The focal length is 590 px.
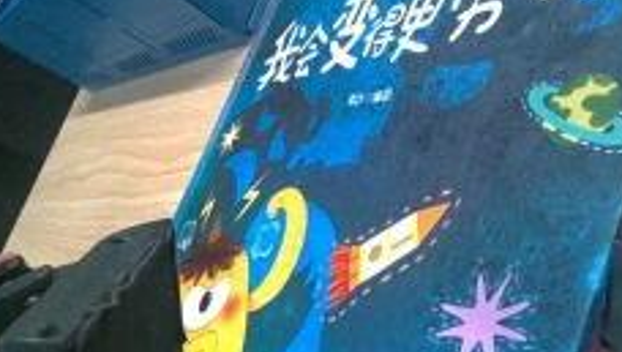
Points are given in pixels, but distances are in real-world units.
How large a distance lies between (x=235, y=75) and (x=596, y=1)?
21.6 cm

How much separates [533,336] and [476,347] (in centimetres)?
1.2

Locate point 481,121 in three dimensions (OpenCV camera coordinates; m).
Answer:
(0.043, -0.014, 0.150)

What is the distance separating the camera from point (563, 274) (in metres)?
0.10

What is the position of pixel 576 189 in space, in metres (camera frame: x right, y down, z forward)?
(0.049, 0.002, 0.106)

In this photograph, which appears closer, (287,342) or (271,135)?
(287,342)

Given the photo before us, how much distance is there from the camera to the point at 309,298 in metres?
0.17

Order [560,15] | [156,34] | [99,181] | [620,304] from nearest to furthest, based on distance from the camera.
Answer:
[620,304]
[560,15]
[156,34]
[99,181]

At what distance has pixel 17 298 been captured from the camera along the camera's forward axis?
0.874 feet

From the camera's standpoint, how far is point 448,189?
144 mm

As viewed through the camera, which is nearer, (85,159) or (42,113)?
(85,159)

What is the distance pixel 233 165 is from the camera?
24.5 cm

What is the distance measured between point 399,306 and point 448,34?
9.2 cm

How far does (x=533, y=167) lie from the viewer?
12.2 centimetres

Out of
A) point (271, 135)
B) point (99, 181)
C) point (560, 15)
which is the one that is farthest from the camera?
point (99, 181)

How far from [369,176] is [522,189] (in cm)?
6.2

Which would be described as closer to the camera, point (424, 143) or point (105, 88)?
point (424, 143)

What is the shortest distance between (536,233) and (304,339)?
76mm

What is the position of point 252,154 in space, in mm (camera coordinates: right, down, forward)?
(-23, -8, 238)

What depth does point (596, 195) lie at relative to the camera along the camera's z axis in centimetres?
10.1

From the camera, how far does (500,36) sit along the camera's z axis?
0.17 m

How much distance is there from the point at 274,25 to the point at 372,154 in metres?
0.13

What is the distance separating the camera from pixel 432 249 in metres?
0.14
